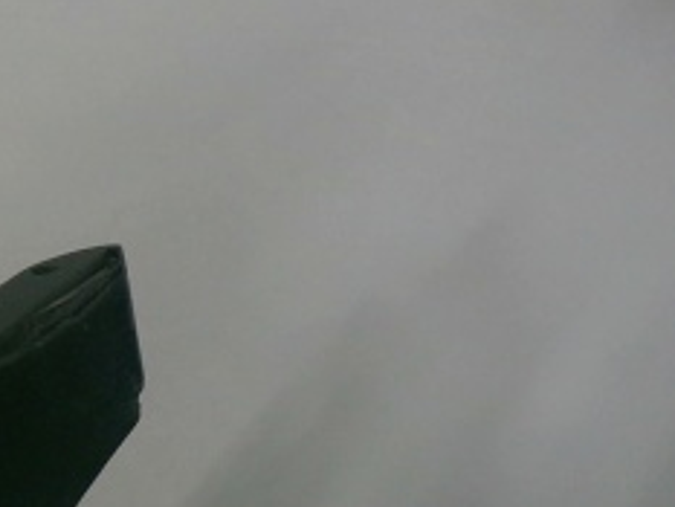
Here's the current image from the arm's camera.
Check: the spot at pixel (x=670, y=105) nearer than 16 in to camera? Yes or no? yes
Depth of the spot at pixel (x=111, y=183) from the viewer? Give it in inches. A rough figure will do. 7 in
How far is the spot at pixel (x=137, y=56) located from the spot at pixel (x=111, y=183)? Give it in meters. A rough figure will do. 0.04 m
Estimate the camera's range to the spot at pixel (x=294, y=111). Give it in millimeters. 190 mm
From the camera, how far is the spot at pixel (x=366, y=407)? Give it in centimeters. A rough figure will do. 15 cm
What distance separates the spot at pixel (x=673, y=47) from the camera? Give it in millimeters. 205 mm
